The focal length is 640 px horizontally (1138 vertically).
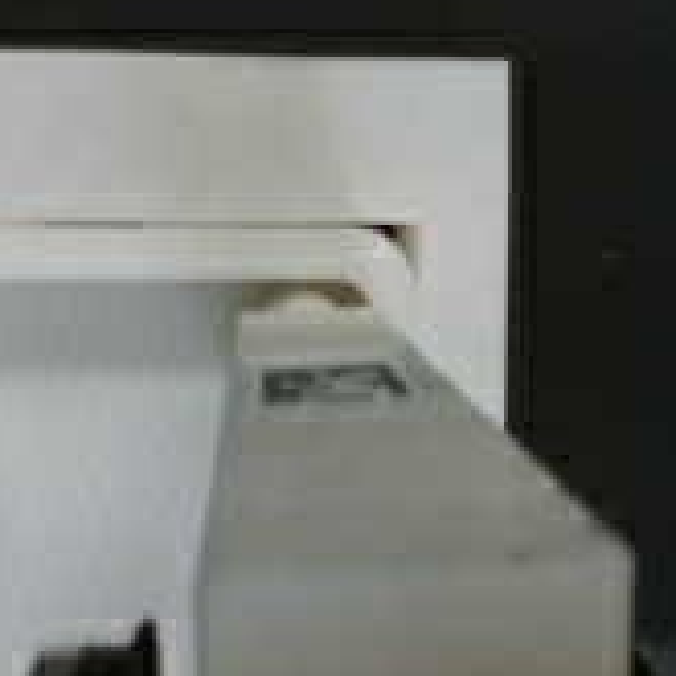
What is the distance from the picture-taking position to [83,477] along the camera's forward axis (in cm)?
16.9

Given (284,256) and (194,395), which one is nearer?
(284,256)

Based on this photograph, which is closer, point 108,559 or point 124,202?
point 124,202

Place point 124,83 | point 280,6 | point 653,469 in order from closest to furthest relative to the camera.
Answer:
point 124,83, point 280,6, point 653,469

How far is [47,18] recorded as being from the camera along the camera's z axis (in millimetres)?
162

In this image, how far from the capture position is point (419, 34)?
6.83 inches

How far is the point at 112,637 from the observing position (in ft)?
0.566

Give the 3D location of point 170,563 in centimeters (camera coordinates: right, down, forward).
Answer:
(-4.5, 3.4, 17.3)

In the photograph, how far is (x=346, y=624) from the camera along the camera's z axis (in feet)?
0.191

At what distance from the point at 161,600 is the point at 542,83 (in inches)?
5.11

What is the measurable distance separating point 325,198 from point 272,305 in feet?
0.069

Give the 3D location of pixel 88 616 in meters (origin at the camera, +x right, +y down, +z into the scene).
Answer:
(-0.067, 0.042, 0.172)

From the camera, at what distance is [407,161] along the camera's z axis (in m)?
0.148

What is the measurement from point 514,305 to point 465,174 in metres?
0.041

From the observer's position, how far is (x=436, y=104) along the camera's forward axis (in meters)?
0.148

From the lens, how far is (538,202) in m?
0.180

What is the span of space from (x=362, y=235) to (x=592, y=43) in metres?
0.078

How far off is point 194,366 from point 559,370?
0.331 feet

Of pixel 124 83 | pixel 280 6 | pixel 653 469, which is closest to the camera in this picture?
pixel 124 83

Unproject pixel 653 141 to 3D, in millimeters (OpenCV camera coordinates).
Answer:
(87, -30, 183)

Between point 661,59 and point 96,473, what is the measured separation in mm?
166

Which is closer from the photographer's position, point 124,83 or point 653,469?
point 124,83

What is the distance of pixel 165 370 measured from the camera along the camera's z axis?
0.170m
